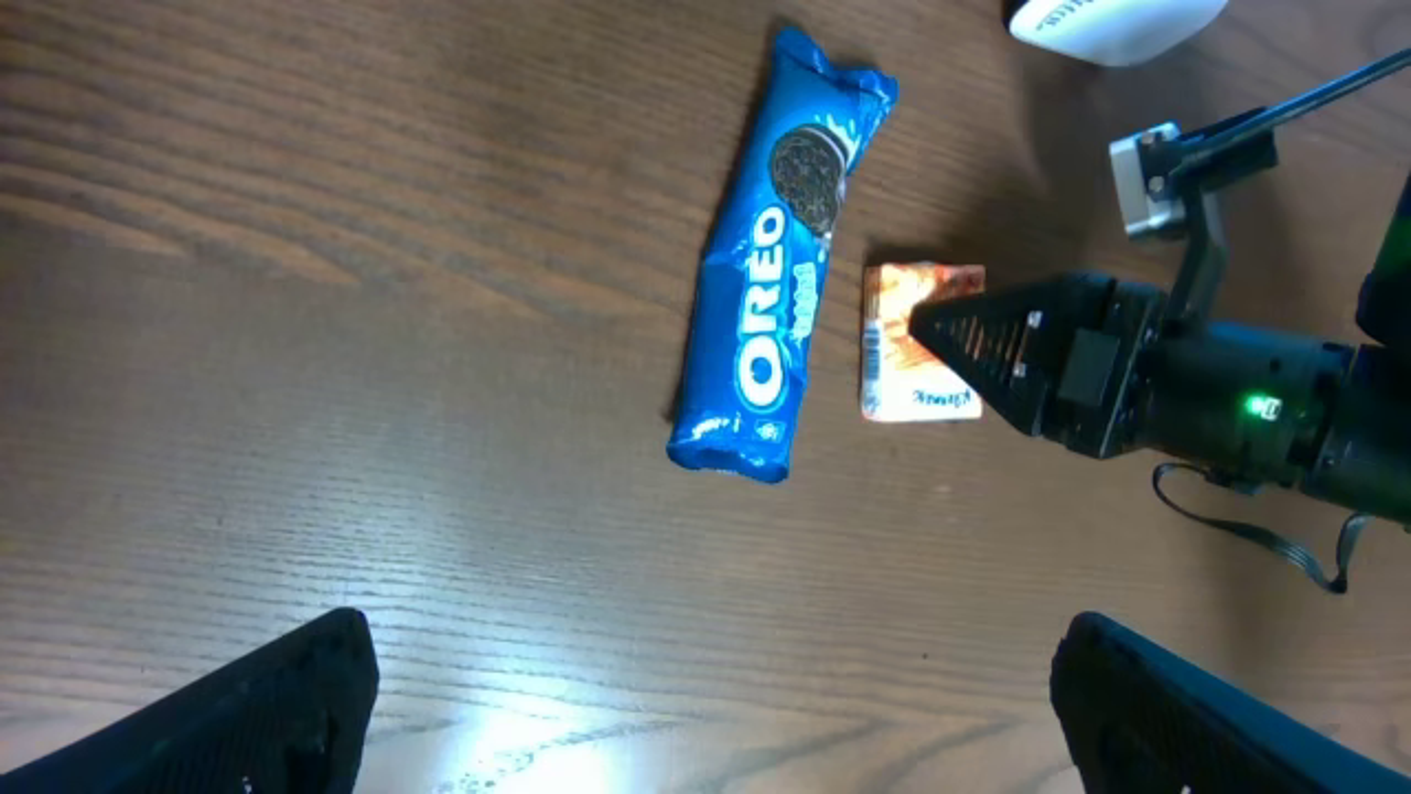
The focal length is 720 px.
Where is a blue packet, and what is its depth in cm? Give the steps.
Position in the image: (830, 102)
Opposite edges: (715, 468), (832, 66)
Span in the image = √((832 − 715)² + (468 − 66)²) = 419 px
True span ≈ 18.7 cm
Depth = focal length × true span / span in the image = 720 × 18.7 / 419 = 32.1 cm
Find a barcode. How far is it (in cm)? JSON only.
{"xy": [869, 327], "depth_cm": 34.3}
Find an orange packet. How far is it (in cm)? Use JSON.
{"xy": [913, 389], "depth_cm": 33.8}
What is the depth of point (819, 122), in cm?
30.8
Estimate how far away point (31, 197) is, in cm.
25.8
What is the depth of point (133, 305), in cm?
27.0
